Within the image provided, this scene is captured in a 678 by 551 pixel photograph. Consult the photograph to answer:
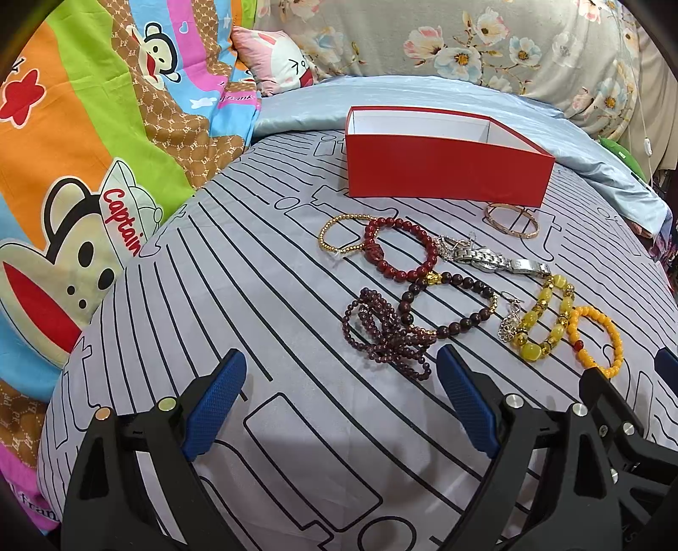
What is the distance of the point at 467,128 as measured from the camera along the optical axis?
0.331m

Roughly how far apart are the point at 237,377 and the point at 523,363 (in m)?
0.157

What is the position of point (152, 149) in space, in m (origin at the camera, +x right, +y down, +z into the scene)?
(-0.261, -0.175, 0.263)

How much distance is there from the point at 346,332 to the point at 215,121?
517 millimetres

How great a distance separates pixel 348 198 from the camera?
254 millimetres

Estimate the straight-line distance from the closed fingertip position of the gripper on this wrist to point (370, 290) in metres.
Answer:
0.045

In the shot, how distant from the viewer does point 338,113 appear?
1.377 feet

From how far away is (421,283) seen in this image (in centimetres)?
16.6

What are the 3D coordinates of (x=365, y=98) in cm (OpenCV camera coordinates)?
(6.5, -43.6, 53.6)

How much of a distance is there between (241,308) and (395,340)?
10.2cm

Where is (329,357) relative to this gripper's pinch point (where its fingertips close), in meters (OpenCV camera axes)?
(-0.005, 0.010, 0.008)

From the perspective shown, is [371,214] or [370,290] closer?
[370,290]

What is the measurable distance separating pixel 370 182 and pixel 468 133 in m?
0.244

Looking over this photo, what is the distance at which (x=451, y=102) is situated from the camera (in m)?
0.549

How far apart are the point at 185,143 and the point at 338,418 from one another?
18.77 inches

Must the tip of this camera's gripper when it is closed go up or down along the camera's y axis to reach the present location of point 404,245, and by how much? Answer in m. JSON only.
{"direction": "up", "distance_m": 0.058}

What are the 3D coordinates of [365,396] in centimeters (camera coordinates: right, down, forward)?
(1.3, 6.1, 12.1)

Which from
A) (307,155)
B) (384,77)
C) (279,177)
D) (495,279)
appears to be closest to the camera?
(495,279)

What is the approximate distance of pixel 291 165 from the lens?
1.071 ft

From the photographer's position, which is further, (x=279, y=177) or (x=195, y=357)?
(x=279, y=177)

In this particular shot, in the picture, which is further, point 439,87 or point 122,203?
point 439,87

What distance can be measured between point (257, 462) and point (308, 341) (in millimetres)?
75

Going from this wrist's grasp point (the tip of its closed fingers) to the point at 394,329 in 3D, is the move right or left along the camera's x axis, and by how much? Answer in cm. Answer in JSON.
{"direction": "right", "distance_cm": 3.2}

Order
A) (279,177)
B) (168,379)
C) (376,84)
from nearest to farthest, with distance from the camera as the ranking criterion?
(168,379), (279,177), (376,84)

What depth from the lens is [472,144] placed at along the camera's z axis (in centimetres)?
20.0

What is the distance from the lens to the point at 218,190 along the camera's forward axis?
0.293m

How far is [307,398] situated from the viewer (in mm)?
122
